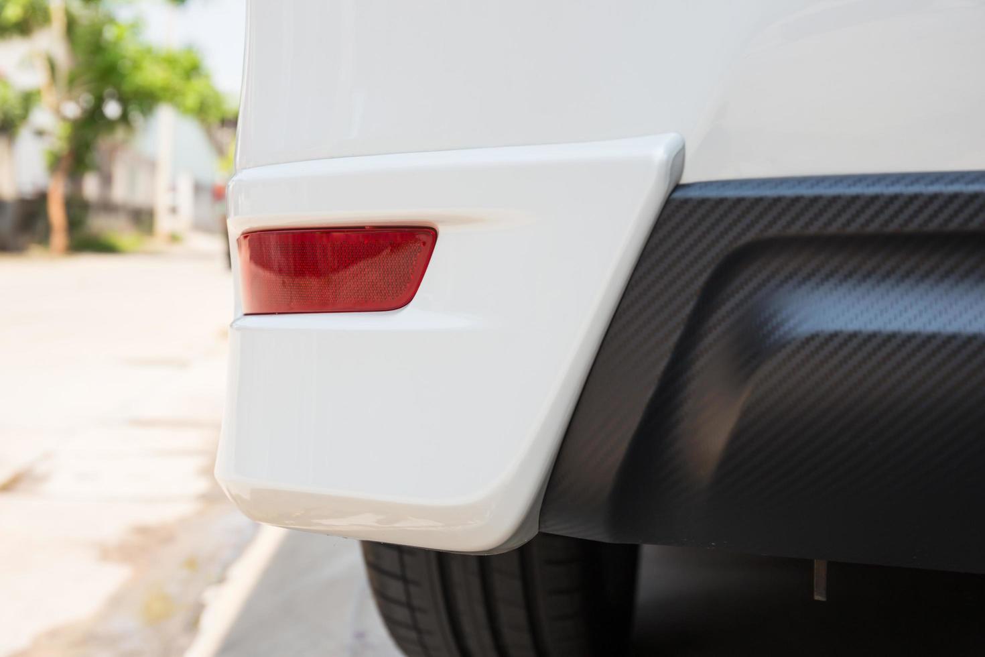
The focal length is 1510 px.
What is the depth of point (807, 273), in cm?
90.8
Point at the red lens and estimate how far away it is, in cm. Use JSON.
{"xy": [333, 269], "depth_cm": 100.2}
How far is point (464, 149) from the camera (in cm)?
95.5
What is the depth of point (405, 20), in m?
0.972
